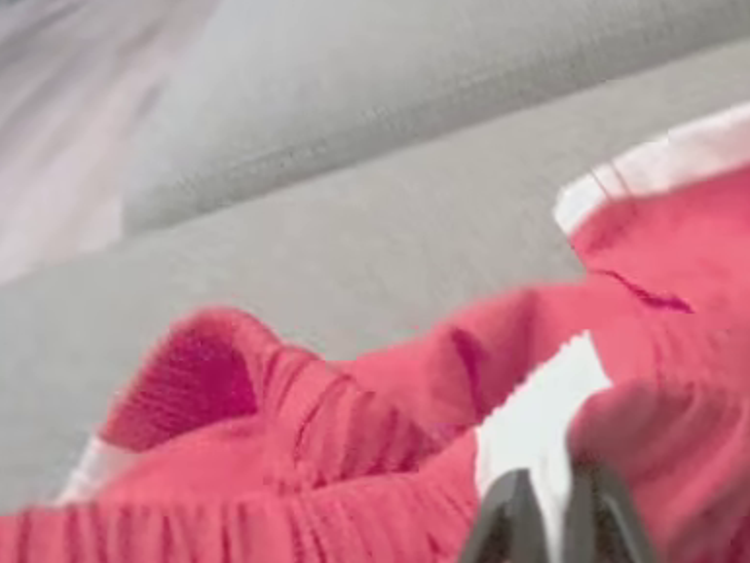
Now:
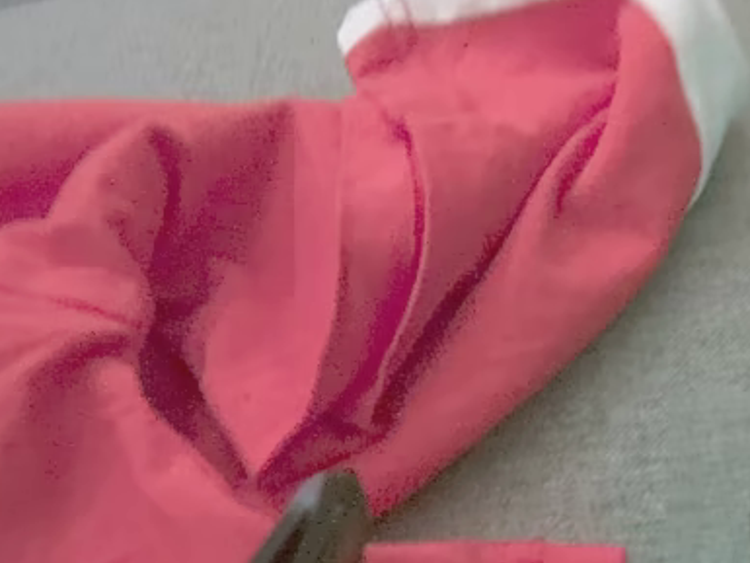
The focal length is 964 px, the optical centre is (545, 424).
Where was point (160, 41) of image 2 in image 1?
[329, 248]
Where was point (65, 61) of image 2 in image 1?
[241, 273]
